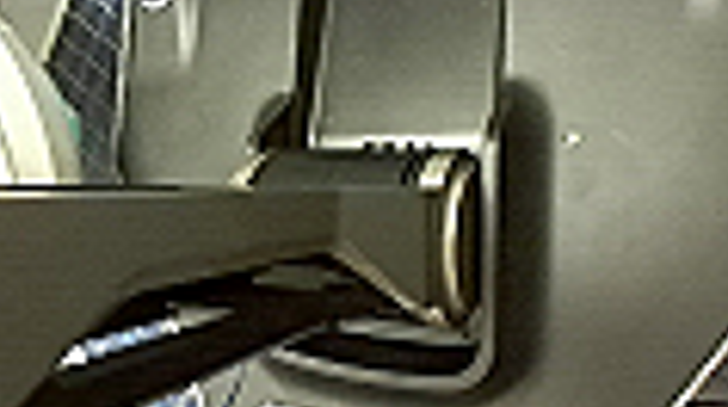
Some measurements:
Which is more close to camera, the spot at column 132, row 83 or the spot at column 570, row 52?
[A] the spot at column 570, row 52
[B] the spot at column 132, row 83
[A] the spot at column 570, row 52
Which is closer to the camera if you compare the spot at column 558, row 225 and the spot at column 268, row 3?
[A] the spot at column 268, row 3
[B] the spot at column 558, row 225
[B] the spot at column 558, row 225
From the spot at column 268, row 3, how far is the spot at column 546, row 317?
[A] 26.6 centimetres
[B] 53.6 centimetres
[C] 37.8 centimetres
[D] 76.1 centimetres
[C] 37.8 centimetres
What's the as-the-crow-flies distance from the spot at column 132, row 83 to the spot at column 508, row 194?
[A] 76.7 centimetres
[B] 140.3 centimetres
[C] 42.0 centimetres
[C] 42.0 centimetres
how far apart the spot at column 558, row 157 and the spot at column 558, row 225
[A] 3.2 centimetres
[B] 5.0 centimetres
[B] 5.0 centimetres
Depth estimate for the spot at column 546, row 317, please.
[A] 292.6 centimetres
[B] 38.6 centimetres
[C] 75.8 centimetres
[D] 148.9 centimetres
[B] 38.6 centimetres
